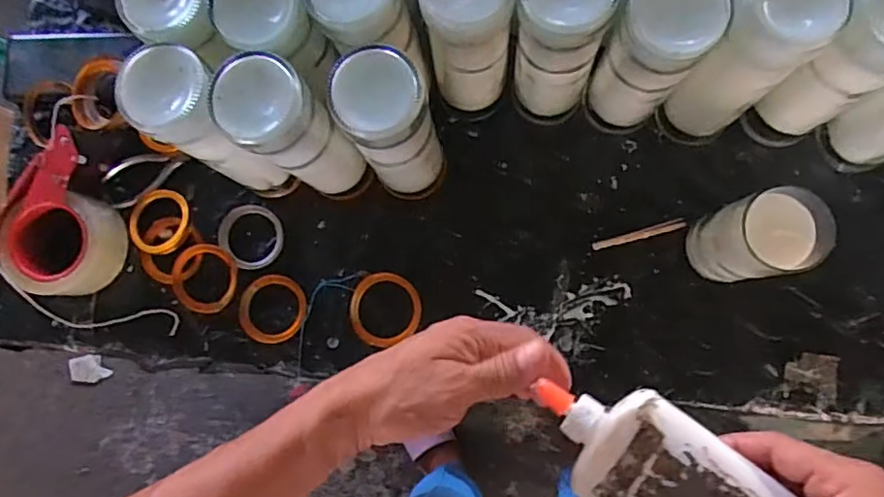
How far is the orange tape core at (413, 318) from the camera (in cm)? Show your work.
Edge pixels: (385, 272), (385, 348)
True size ≈ 7.7 cm
Size in the image = 348 - 272 = 76 px
Focal length ≈ 570 px
Distance = focal length · true size / size in the image = 570 · 7.7 / 76 = 57.8 cm
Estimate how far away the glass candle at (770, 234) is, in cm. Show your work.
Edge pixels: (685, 248), (836, 223)
True size ≈ 13.2 cm
Size in the image = √((836 - 685)² + (248 - 223)²) = 153 px
Distance = focal length · true size / size in the image = 570 · 13.2 / 153 = 49.2 cm
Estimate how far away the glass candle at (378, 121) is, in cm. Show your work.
Edge pixels: (364, 46), (408, 197)
True size ≈ 13.6 cm
Size in the image = √((408 - 364)² + (197 - 46)²) = 157 px
Distance = focal length · true size / size in the image = 570 · 13.6 / 157 = 49.4 cm
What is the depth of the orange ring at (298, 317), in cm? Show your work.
Edge pixels: (272, 274), (272, 344)
True size ≈ 7.2 cm
Size in the image = 344 - 274 = 70 px
Distance = focal length · true size / size in the image = 570 · 7.2 / 70 = 58.6 cm
